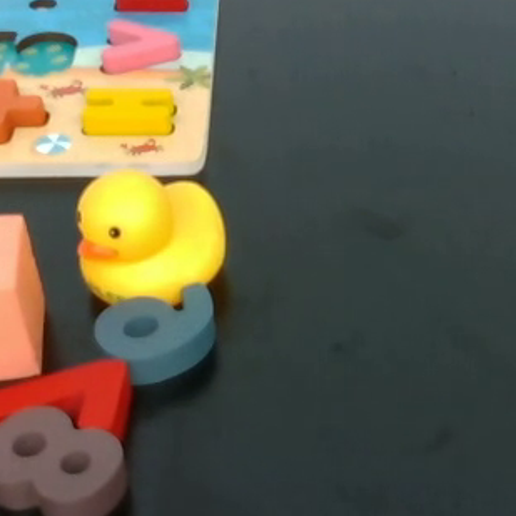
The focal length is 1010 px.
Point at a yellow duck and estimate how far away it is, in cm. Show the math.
Pixel: (149, 237)
Edges: (82, 237), (224, 237)
Apparent span = 224 - 82 = 142 px
Physical span: about 4.7 cm
Distance = focal length * physical span / apparent span = 1010 * 4.7 / 142 = 33.4 cm
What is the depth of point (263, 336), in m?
0.322
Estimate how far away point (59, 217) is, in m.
0.371
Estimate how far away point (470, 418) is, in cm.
29.7
